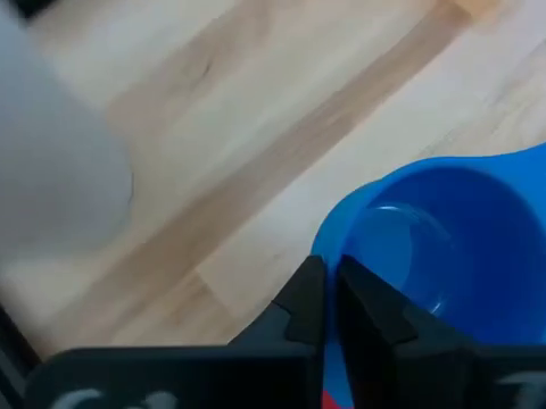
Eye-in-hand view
Operator: Please report the distance between the lens and the surface at column 125, row 283.
Robot: Along the camera's viewing axis, the surface at column 125, row 283 is 23.4 centimeters out.
Operator: Please report the distance between the lens and the blue cup at column 462, row 256.
Robot: Along the camera's viewing axis, the blue cup at column 462, row 256 is 14.6 centimeters out.
Operator: Please report the distance between the lens and the surface at column 455, row 242.
Robot: Along the camera's viewing axis, the surface at column 455, row 242 is 14.8 centimeters out.
